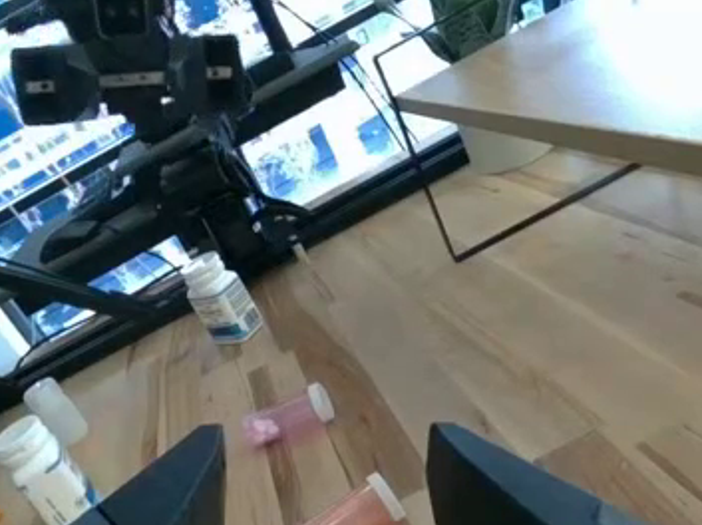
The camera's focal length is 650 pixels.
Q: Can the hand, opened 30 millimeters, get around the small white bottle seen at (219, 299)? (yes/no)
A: No.
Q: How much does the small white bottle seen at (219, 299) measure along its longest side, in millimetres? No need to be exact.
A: 87 millimeters.
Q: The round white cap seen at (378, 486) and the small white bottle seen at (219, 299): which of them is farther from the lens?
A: The small white bottle.
